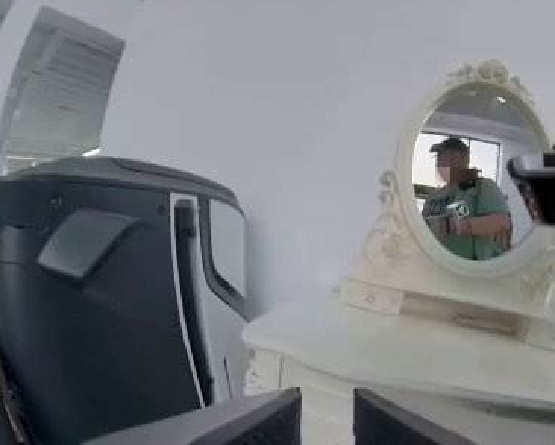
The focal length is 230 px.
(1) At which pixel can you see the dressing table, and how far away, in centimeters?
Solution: 449,354, 33 cm
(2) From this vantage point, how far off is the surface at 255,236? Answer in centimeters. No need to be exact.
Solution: 92 cm
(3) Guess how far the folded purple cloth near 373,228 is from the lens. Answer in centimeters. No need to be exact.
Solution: not in this picture
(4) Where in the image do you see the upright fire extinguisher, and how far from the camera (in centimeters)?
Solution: not in frame
